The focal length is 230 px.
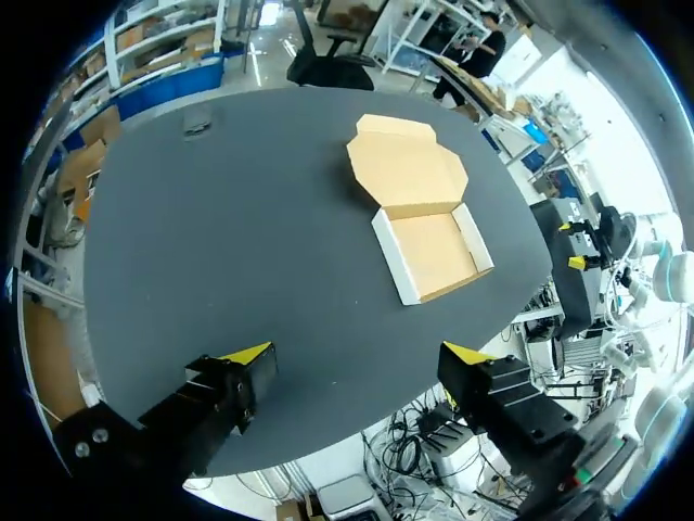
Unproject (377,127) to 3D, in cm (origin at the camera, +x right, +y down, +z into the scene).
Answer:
(3.7, -24.9, 34.7)

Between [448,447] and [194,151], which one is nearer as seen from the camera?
[194,151]

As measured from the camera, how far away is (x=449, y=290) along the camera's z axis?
0.345 meters

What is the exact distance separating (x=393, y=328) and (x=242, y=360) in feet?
0.851

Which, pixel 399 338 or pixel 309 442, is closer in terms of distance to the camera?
pixel 309 442

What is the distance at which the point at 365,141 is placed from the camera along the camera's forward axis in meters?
0.334

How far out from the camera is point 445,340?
342 millimetres

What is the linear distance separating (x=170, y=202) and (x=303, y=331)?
0.287 m

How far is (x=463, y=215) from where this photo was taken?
0.413 metres

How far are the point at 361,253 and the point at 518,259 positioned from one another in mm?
448

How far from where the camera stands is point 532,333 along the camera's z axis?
1.368 meters

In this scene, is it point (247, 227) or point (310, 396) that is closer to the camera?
point (310, 396)

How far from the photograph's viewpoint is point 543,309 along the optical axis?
41.87 inches

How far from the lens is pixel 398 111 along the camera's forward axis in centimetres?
51.9

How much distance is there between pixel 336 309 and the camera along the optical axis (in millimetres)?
300

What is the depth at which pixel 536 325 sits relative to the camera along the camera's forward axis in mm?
1367

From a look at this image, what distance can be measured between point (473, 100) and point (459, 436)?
6.313ft

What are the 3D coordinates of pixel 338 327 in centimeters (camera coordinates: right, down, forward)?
(-2.4, 7.7, 29.3)

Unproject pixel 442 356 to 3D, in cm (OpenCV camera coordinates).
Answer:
(4.2, 4.3, 9.9)

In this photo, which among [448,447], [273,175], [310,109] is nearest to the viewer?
[273,175]

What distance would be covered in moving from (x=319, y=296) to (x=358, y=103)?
49.3cm

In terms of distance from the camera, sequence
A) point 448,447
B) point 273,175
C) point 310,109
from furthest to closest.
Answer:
point 448,447
point 310,109
point 273,175

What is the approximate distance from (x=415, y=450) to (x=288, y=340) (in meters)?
1.083
